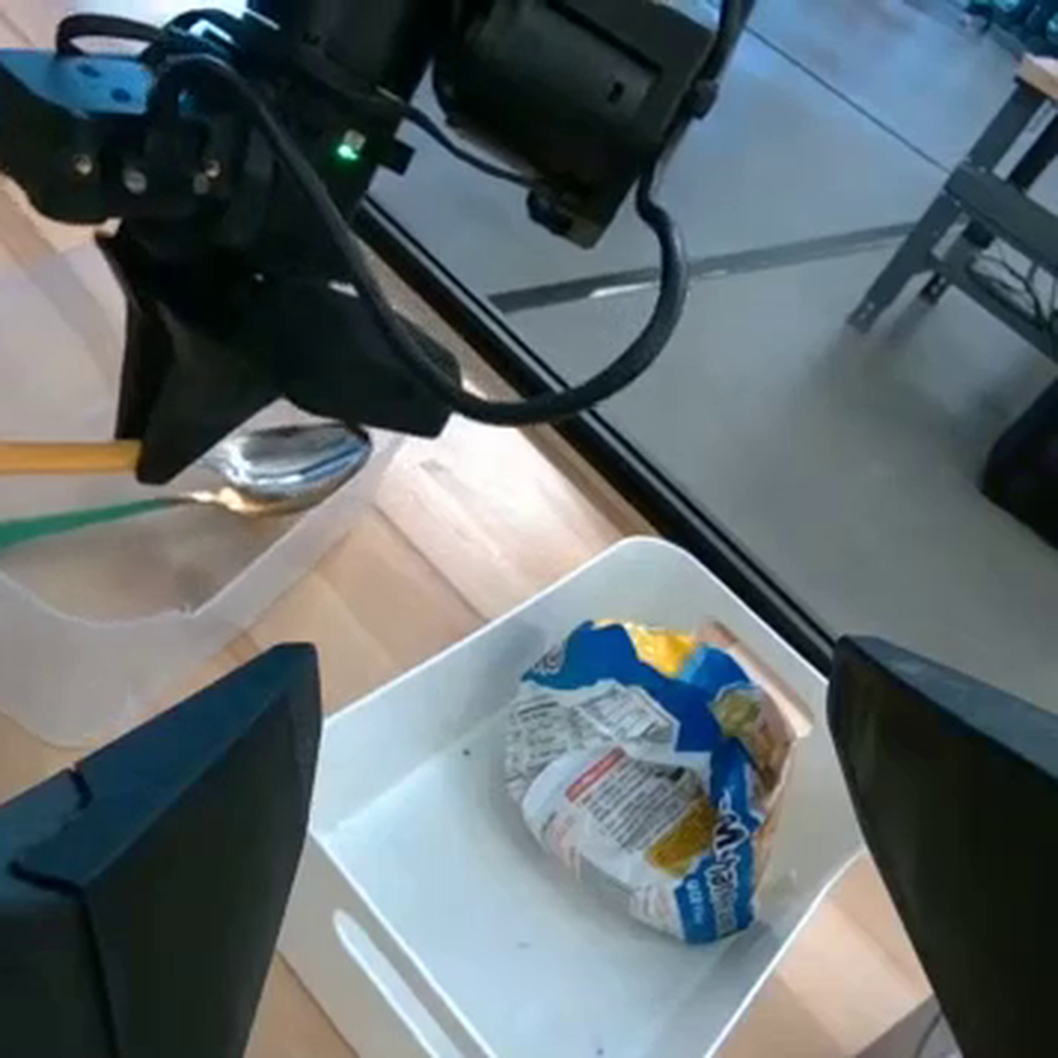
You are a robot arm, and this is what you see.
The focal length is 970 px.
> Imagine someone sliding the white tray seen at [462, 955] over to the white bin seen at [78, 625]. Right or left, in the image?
left
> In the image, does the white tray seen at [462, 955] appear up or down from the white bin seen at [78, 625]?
down
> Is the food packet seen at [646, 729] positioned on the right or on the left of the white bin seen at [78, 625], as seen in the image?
right
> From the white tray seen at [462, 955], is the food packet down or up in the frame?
up
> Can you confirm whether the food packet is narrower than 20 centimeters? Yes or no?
yes
